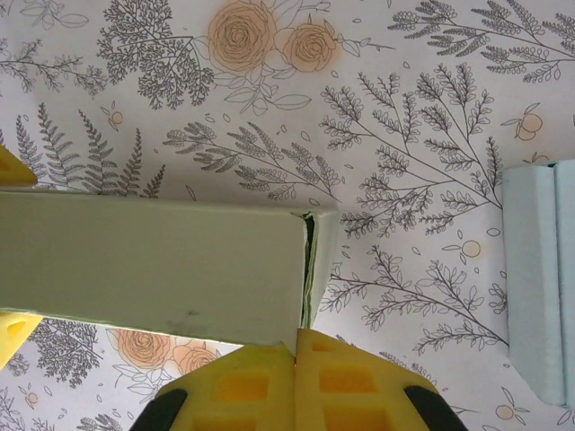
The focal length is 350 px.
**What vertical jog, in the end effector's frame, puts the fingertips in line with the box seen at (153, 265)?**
Up 2.2cm.

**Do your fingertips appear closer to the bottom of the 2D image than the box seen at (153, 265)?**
Yes.

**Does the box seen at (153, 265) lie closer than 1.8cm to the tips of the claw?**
No.

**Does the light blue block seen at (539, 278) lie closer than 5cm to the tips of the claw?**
No.

